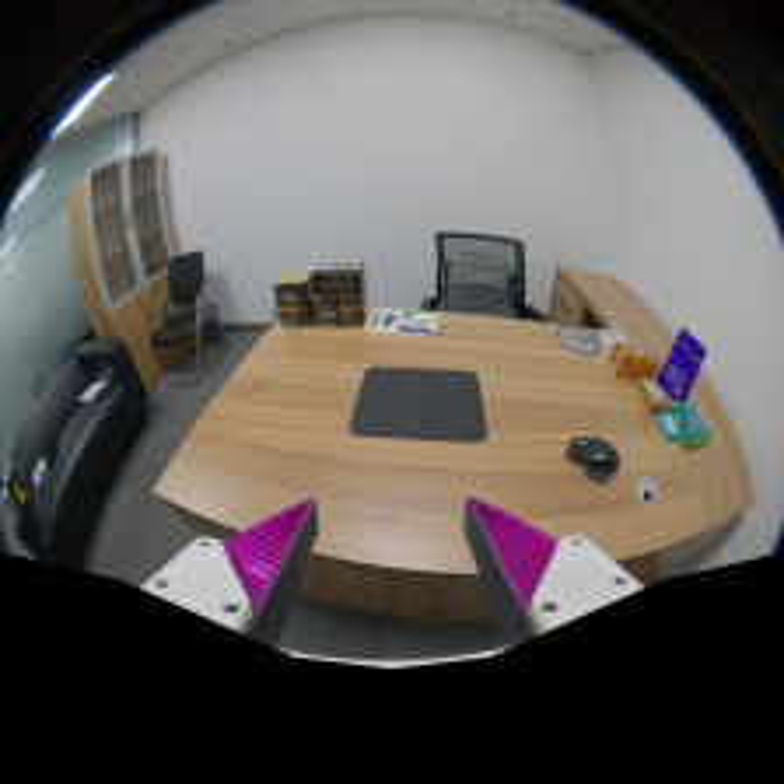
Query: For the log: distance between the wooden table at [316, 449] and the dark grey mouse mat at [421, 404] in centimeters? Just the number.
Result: 22.7
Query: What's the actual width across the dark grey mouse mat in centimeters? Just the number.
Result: 25.9
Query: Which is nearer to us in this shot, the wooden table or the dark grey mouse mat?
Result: wooden table
